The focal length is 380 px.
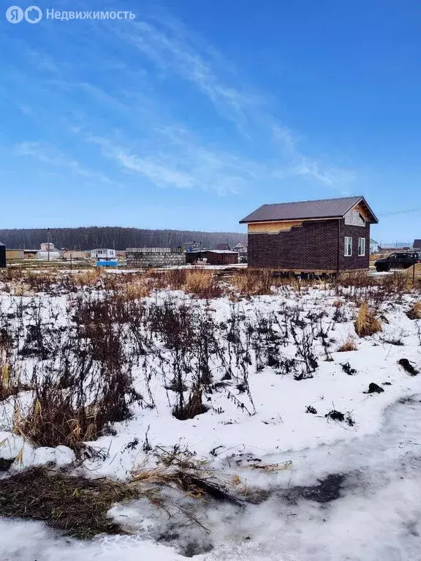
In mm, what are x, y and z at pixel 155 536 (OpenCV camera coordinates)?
(-360, 1671, 2471)

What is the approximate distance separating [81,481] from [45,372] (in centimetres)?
260

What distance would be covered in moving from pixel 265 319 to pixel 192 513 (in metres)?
6.41

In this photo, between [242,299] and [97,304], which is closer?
[97,304]

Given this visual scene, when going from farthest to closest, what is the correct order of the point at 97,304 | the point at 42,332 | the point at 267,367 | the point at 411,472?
the point at 97,304
the point at 42,332
the point at 267,367
the point at 411,472

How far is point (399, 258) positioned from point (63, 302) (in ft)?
93.0

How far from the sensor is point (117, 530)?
2.50m

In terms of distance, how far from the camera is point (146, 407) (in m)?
4.52

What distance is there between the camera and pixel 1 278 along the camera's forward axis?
19297mm

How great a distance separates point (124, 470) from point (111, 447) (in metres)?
0.39

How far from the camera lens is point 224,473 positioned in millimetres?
3215

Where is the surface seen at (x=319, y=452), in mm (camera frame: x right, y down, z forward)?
(1034, 1629, 3584)

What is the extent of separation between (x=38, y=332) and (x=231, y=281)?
11928mm

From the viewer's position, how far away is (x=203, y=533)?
252 cm

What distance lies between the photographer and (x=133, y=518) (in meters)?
2.63

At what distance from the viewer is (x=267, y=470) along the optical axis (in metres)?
3.26

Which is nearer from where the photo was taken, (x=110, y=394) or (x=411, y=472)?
(x=411, y=472)

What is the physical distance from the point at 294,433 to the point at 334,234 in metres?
20.7

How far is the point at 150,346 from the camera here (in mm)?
6801

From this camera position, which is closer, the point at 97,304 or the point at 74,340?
the point at 74,340

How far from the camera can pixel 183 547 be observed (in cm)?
238

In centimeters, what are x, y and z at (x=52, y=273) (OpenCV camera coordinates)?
(-943, -42, 2267)

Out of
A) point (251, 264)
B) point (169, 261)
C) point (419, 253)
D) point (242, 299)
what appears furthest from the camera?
point (169, 261)
